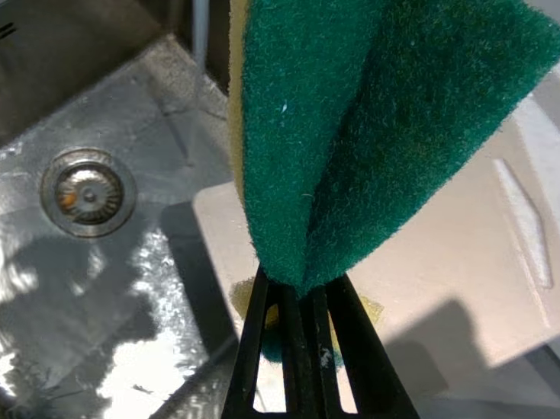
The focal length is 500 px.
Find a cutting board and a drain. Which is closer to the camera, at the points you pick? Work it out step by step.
Cutting board: at (467, 279), depth: about 52.5 cm
Drain: at (87, 181), depth: about 62.2 cm
Comparison: 52.5 < 62.2
Answer: cutting board
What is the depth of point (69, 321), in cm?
58.9
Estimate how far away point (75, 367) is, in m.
0.58
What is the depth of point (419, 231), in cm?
52.1
